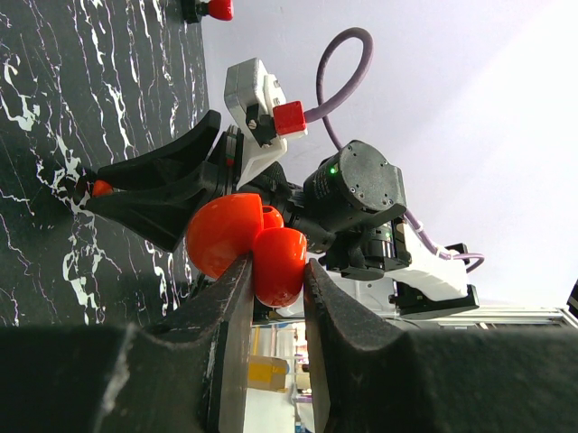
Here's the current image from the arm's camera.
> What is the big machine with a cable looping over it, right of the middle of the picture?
It is a robot arm with a gripper on its end.
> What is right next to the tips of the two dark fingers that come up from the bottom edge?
A smooth, rounded reddish-orange piece is right at the tips of those fingers.
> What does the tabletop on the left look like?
It is a dark, marble-like surface with white veins running through it.
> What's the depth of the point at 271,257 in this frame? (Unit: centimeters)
13.2 cm
